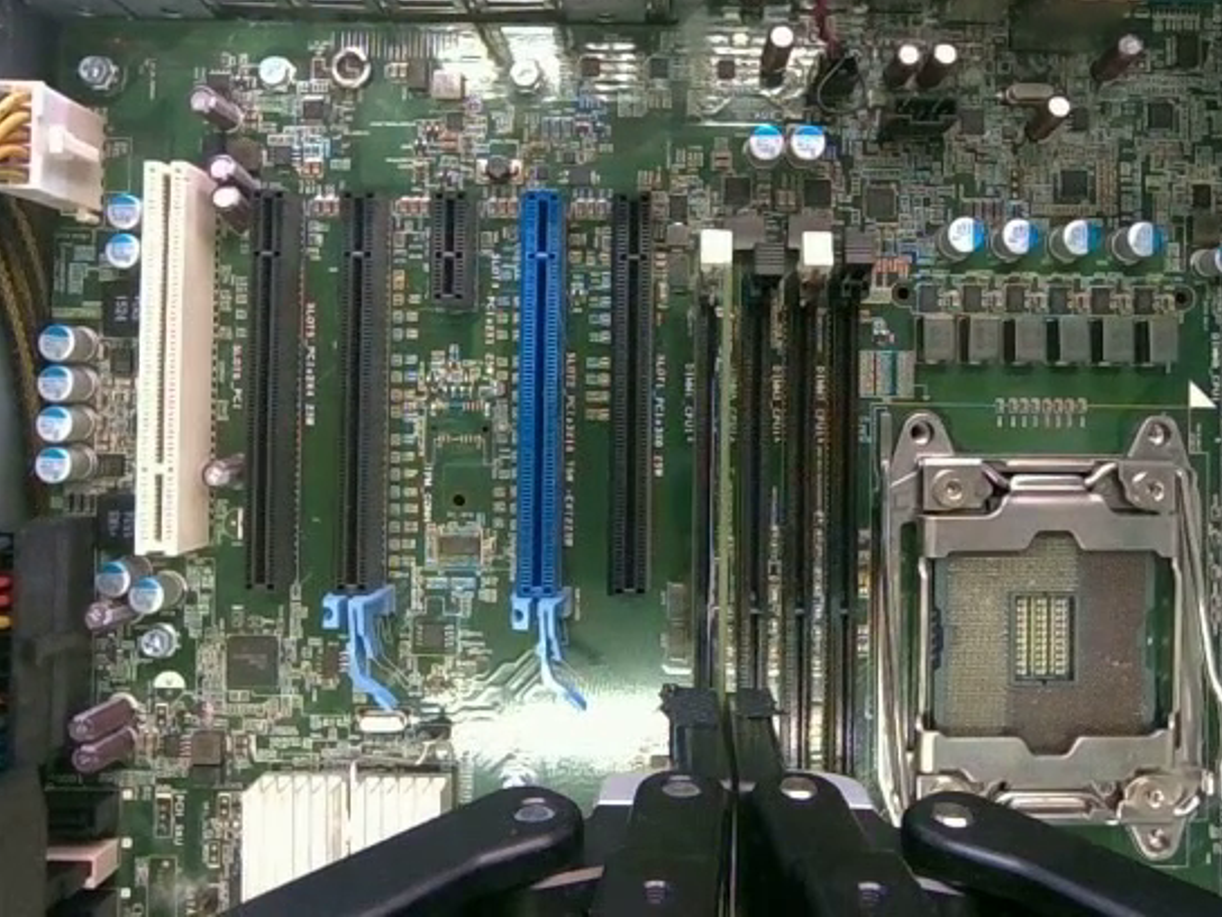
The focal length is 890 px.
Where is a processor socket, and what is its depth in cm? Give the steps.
Location: (1050, 686)
Edge pixels: (874, 632), (1210, 639)
Span in the image = sqrt((1210 - 874)^2 + (639 - 632)^2) = 336 px
Real span ≈ 7.9 cm
Distance = focal length * real span / span in the image = 890 * 7.9 / 336 = 20.9 cm
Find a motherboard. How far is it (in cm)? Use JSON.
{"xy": [555, 376], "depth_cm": 20.3}
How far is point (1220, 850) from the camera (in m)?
0.21
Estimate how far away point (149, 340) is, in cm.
19.3
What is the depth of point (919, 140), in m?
0.21
